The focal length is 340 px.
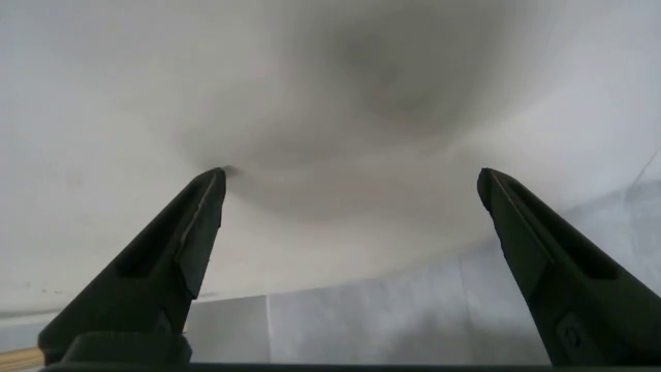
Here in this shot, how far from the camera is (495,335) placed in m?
0.606

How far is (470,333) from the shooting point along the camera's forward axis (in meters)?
0.630

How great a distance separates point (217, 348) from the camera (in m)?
0.773
